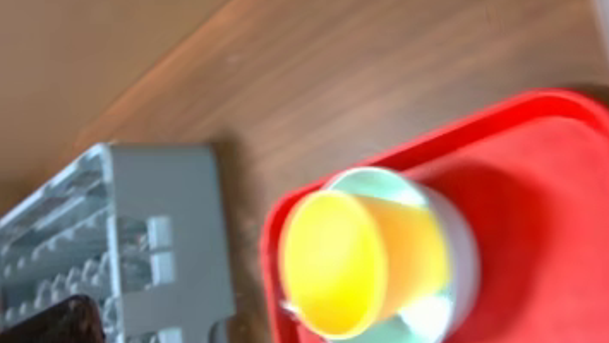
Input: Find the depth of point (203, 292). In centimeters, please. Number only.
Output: 51.0
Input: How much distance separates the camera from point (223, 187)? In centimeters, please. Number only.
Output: 54.1
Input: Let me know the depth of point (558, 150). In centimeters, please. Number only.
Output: 29.0
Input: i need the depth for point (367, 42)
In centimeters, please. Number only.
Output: 40.1
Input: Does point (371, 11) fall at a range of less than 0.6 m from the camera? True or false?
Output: true
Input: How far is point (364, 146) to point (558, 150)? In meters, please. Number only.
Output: 0.148
